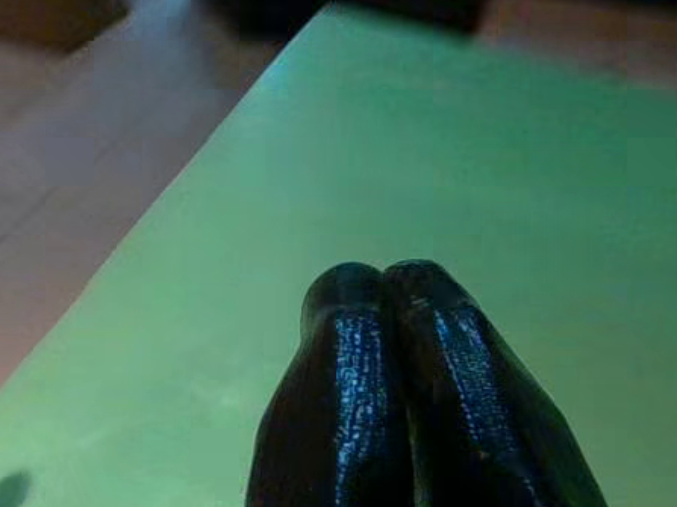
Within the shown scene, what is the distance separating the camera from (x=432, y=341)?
0.234 feet

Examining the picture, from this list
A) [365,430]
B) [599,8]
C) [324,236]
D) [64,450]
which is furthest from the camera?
[599,8]

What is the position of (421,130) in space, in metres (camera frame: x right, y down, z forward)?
(0.049, -0.072, 0.357)

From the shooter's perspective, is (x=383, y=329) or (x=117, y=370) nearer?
(x=383, y=329)

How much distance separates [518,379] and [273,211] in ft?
0.82

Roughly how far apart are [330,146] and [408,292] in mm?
272

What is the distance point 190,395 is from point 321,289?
7.06 inches

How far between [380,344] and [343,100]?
320 mm

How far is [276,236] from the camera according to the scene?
29.8 centimetres

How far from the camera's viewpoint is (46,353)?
0.25m

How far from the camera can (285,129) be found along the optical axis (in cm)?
35.2

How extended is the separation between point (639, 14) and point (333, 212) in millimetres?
677

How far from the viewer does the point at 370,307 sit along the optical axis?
0.07 meters

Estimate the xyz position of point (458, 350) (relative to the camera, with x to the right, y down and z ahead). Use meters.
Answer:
(0.013, 0.011, 0.069)

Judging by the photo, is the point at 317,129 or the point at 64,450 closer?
the point at 64,450

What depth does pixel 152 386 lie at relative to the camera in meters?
0.24

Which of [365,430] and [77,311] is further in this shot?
[77,311]

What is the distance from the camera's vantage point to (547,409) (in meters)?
0.06

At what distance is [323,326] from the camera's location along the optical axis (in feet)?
0.24

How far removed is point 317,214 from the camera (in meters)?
0.31

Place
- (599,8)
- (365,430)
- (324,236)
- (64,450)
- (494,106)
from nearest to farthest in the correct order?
(365,430) < (64,450) < (324,236) < (494,106) < (599,8)

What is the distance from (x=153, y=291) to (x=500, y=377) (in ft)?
0.77

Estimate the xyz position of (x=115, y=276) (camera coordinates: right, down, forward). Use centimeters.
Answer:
(-10.2, 1.0, 27.9)
